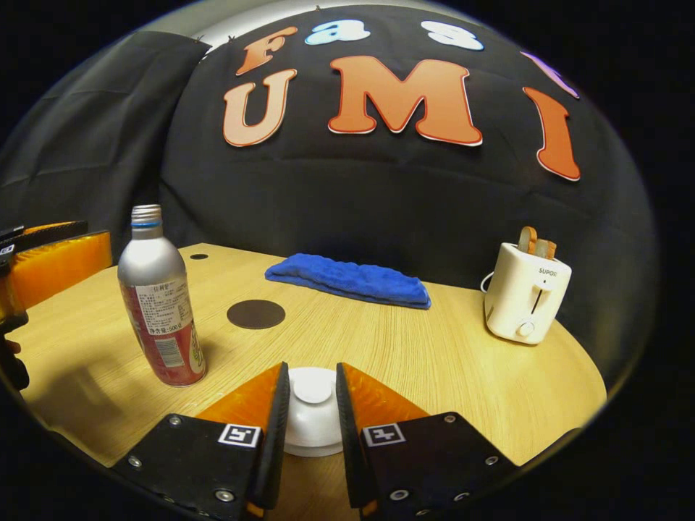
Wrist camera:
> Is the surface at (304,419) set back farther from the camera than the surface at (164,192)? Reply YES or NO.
NO
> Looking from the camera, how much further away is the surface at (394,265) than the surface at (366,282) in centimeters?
7.6 cm
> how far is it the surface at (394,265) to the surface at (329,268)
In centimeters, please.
16.5 cm
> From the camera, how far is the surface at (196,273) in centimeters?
46.6 cm
